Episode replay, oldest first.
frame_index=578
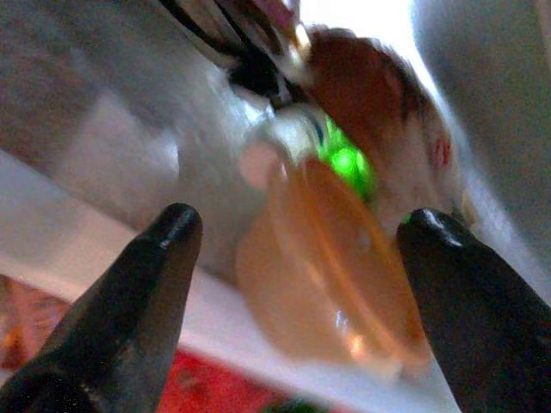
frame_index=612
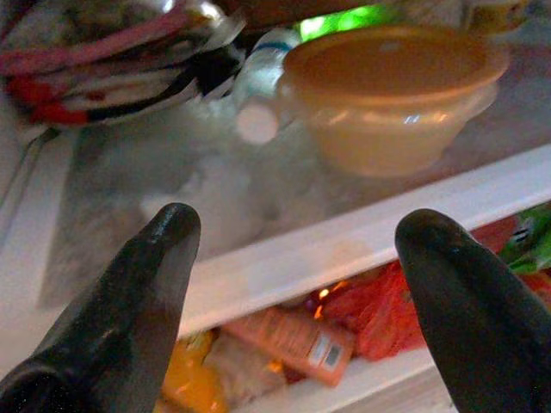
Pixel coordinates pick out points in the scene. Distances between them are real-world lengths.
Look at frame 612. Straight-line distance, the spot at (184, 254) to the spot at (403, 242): 0.06 meters.
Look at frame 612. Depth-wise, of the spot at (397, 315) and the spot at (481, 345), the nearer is the spot at (481, 345).
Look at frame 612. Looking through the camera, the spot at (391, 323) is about 0.29 meters away.
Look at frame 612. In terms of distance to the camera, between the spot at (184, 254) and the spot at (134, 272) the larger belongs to the spot at (184, 254).
